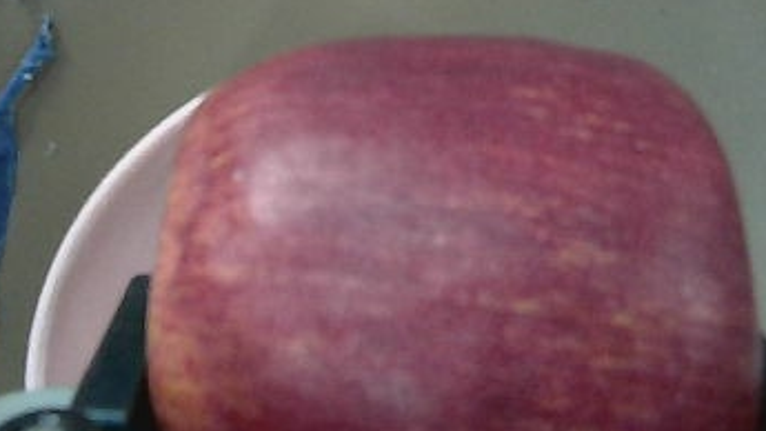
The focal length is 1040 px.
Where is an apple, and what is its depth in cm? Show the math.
Location: (456, 336)
Opposite edges: (147, 325), (756, 325)
Apparent size = 756 - 147 = 609 px
Actual size ≈ 6.9 cm
Distance = focal length * actual size / apparent size = 1040 * 6.9 / 609 = 11.8 cm
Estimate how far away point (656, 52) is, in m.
0.23
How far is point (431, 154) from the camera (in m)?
0.12
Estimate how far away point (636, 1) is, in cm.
23.0
